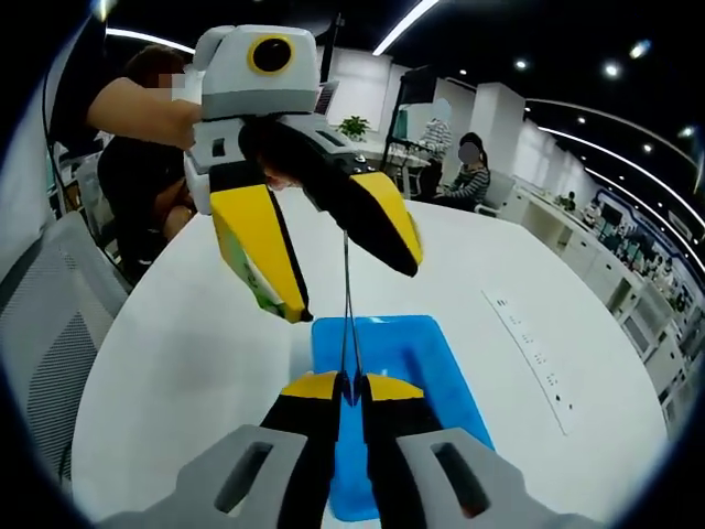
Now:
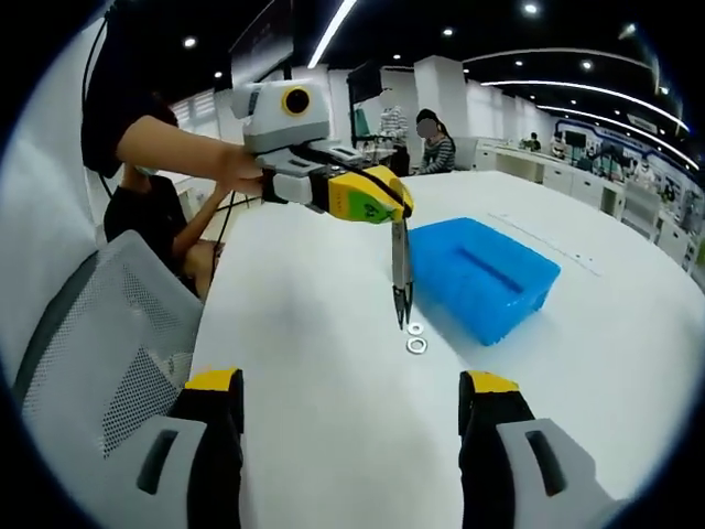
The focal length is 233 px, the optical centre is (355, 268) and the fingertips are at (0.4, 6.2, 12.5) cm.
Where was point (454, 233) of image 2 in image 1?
[405, 331]
